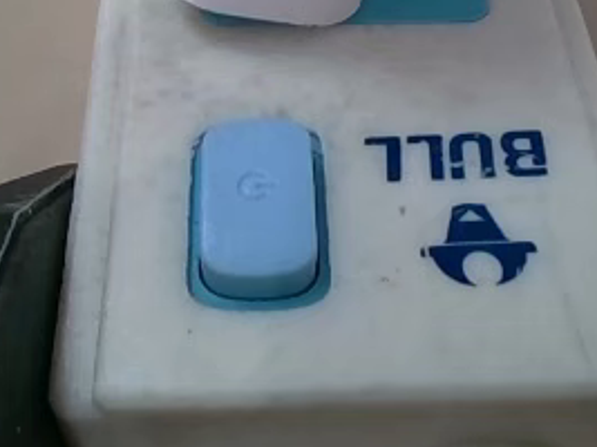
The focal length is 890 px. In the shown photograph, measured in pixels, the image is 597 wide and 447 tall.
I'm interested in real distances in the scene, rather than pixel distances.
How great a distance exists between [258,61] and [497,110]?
2.6 centimetres

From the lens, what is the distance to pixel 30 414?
7.2 cm

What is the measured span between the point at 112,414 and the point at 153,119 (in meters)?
0.030

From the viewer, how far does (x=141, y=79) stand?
92mm

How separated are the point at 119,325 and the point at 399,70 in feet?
0.132

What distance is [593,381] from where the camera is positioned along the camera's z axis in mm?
77

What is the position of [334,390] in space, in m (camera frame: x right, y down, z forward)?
(0.003, 0.014, 0.076)

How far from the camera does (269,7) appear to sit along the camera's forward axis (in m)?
0.092

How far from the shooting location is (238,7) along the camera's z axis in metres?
0.092

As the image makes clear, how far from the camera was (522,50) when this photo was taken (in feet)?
0.318

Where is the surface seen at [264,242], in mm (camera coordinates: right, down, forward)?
(-3, 2, 79)

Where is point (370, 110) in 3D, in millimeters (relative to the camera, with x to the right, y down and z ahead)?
(7, -12, 91)

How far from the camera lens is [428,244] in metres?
0.083

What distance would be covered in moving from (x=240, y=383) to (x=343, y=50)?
0.128 ft

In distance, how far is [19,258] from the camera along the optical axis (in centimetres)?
7.4

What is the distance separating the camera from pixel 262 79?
0.093m
